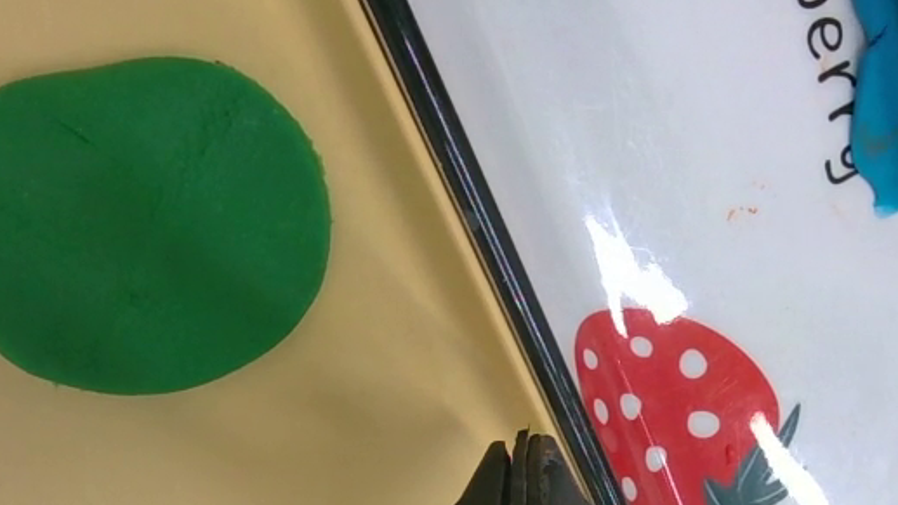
[request] To nudge the green disc with the gripper, which way should the gripper head, left or right, from the camera's view?
[reply] Left
[request] If this photo were mirrored side-to-side, on which side of centre would the green disc be: right or left?
[reply] Right
